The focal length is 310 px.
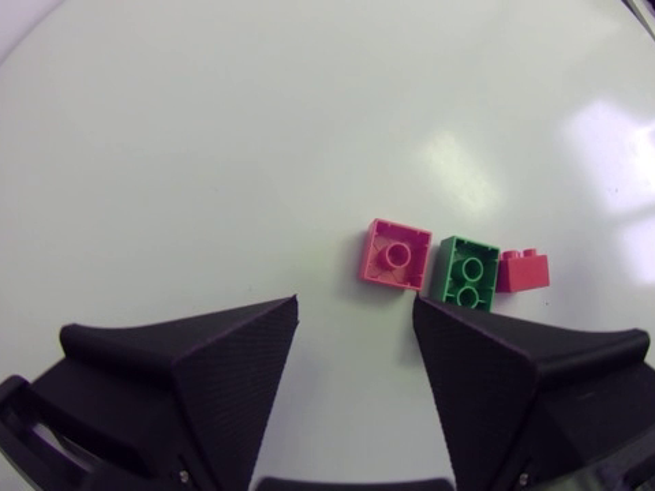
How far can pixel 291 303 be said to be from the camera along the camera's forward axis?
0.127 metres

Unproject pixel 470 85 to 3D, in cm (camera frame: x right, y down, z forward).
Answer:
(10.7, -12.1, 19.5)

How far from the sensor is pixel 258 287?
169 millimetres

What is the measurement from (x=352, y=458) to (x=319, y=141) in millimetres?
198

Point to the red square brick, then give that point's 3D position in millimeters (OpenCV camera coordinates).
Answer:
(395,255), at (35, 6, 160)

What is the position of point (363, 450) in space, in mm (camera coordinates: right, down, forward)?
(19, 126, 159)

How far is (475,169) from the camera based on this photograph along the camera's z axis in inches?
7.29

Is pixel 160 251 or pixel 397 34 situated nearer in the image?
pixel 160 251

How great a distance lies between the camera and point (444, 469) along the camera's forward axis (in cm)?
15.8

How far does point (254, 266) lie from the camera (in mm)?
170

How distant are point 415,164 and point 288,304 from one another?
118mm

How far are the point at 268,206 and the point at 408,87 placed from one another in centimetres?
12.6

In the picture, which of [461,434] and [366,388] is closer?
[461,434]

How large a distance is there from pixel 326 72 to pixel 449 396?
20.0 centimetres

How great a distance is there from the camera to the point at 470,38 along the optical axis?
20.2 centimetres

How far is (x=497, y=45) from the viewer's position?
0.669 feet

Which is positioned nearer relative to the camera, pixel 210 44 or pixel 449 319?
pixel 449 319

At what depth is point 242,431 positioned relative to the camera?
0.084 metres
